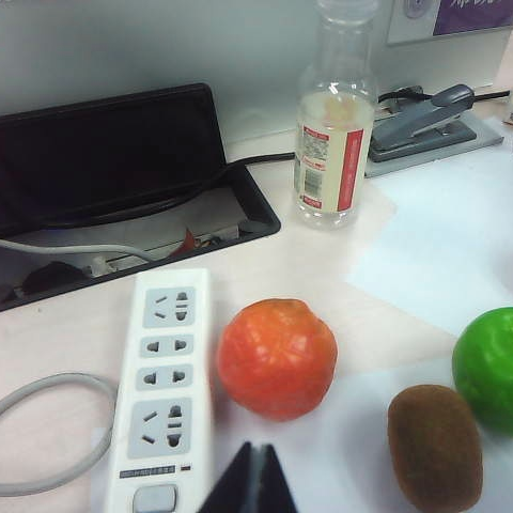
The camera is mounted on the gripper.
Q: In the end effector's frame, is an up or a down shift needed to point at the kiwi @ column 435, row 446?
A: down
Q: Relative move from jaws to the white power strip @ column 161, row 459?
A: left: 7.1 centimetres, down: 15.0 centimetres, forward: 11.7 centimetres
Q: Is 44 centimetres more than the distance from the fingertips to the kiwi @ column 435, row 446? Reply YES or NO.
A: YES
